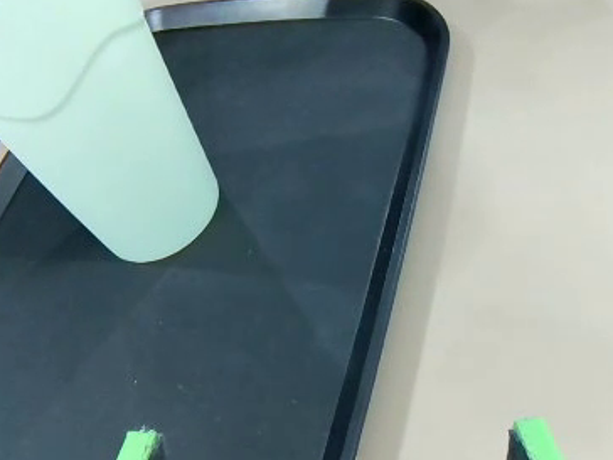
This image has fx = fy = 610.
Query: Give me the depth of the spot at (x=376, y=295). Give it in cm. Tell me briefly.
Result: 24.5 cm or so.
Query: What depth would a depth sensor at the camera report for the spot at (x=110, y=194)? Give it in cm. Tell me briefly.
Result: Somewhere near 24.5 cm.
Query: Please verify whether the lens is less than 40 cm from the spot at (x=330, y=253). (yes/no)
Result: Yes
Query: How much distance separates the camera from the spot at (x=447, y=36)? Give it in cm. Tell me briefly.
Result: About 31.9 cm.
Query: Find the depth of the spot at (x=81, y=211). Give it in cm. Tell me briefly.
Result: About 25.8 cm from the camera.
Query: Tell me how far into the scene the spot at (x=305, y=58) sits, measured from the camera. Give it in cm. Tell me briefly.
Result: It's 35.0 cm away.
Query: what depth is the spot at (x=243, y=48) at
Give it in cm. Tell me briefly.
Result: The camera is 37.2 cm from the spot at (x=243, y=48).
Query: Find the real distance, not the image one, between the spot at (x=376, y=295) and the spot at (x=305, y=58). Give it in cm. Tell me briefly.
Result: Best guess: 16.8 cm.
